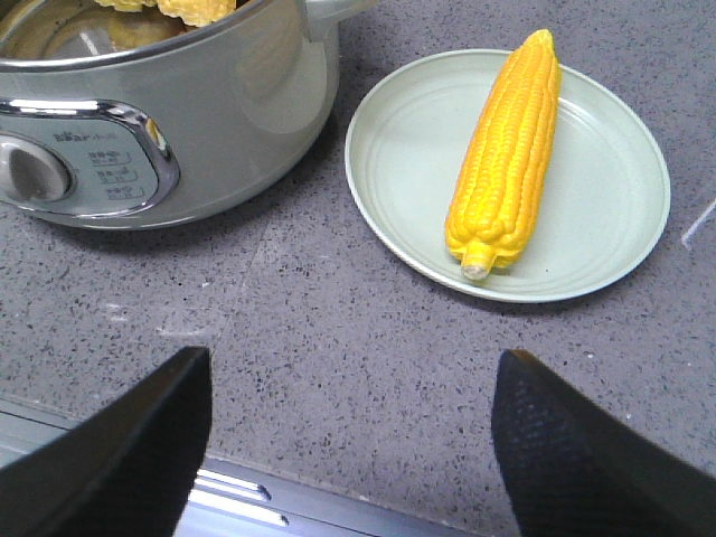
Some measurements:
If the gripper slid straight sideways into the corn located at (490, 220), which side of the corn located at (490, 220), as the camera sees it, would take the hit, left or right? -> Left
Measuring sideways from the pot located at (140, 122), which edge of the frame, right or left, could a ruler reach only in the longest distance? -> Right
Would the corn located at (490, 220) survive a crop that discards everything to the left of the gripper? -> Yes
